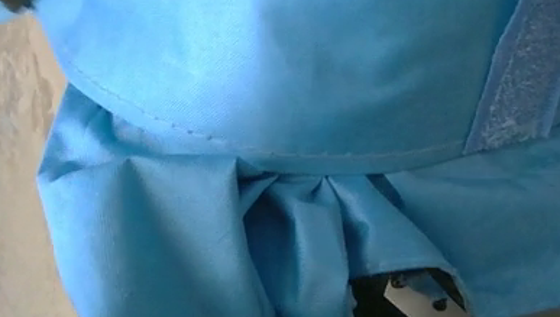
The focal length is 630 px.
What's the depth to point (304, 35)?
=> 8.8cm.
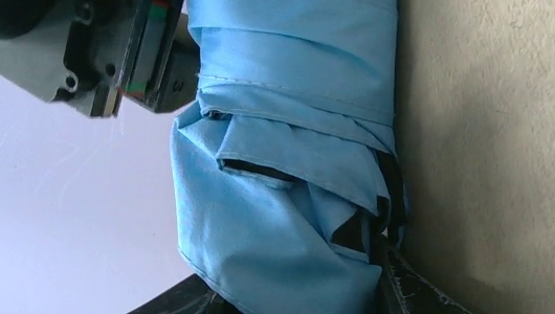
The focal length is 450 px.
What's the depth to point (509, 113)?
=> 8.6cm.
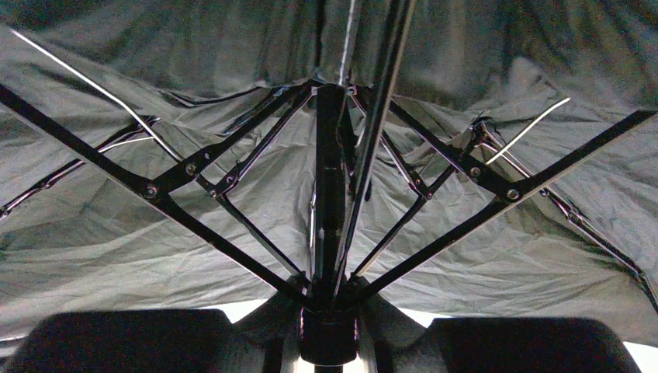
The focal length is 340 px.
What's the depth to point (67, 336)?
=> 3.3cm.
